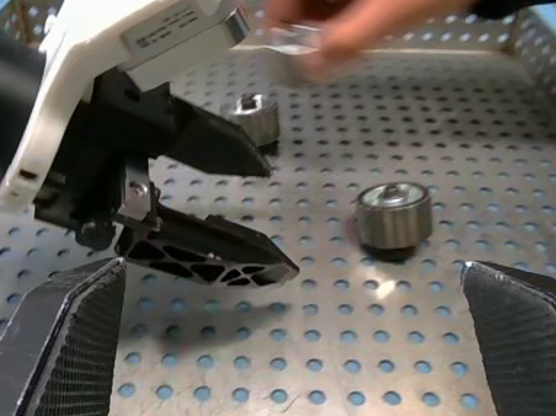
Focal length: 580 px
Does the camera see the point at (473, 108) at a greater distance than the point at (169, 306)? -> yep
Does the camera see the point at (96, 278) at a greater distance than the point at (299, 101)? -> nope
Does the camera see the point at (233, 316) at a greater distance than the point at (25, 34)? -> nope
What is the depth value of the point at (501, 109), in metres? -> 0.395
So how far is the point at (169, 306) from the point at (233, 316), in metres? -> 0.028
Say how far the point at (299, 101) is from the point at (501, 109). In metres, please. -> 0.133
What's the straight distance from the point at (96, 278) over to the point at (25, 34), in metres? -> 0.423
